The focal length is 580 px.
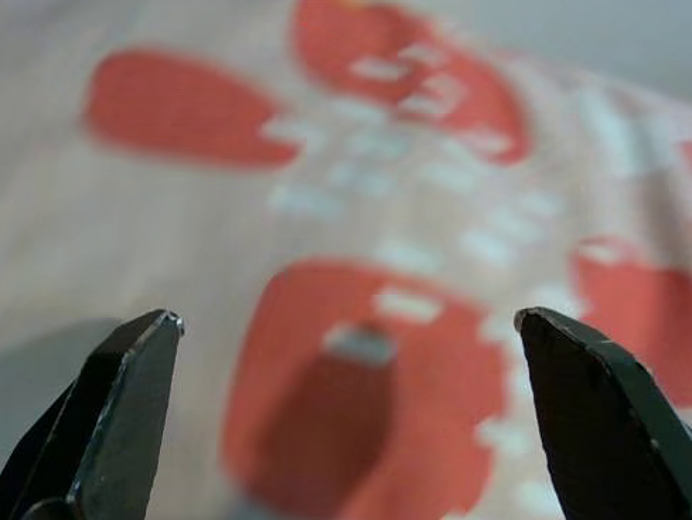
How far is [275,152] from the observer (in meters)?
0.164

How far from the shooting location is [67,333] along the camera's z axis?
0.402 ft

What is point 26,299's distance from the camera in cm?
12.4

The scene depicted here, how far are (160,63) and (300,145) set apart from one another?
0.163 ft

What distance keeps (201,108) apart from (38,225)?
0.058m

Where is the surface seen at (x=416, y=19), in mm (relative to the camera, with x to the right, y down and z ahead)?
(29, -98, 239)

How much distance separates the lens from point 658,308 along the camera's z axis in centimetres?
18.1

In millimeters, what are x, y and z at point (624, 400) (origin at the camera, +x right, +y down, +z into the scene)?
(38, 19, 81)

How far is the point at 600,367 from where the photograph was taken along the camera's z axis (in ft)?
0.283

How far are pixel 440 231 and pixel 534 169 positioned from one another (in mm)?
55

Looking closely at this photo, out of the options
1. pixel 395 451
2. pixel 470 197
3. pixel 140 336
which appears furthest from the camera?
pixel 470 197

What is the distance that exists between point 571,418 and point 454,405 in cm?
4.7

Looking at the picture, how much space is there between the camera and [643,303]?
18.0cm

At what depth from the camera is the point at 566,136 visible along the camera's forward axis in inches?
8.68

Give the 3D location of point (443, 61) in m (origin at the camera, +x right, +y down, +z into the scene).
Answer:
(0.037, -0.075, 0.222)

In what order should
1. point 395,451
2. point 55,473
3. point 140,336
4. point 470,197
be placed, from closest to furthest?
point 55,473, point 140,336, point 395,451, point 470,197

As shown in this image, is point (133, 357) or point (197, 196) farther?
point (197, 196)

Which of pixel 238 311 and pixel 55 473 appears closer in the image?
pixel 55 473

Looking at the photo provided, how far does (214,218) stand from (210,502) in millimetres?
68

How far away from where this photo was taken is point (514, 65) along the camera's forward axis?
0.821 ft

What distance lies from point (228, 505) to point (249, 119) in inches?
4.15

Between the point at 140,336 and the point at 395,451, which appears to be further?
the point at 395,451

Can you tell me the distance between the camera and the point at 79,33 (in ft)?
0.562
